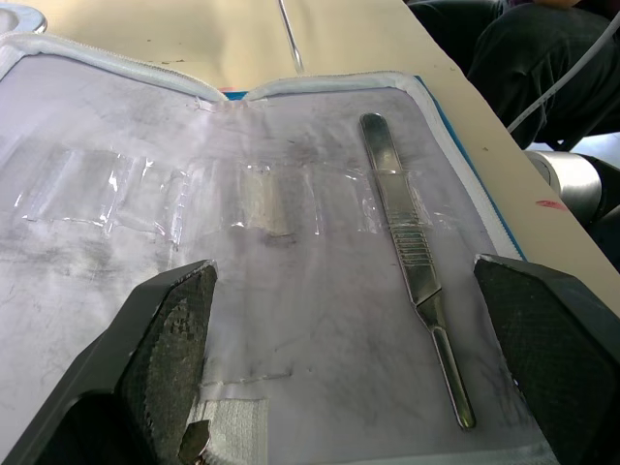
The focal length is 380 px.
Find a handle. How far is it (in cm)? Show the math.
Position in the image: (461, 406)
Edge pixels: (435, 326), (469, 428)
Size in the image = √((469 − 435)² + (428 − 326)²) = 108 px
Physical size ≈ 2.3 cm
Distance from the camera = focal length × physical size / size in the image = 380 × 2.3 / 108 = 8.1 cm
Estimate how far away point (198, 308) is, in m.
0.081
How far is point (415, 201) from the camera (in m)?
0.121
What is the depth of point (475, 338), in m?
0.089
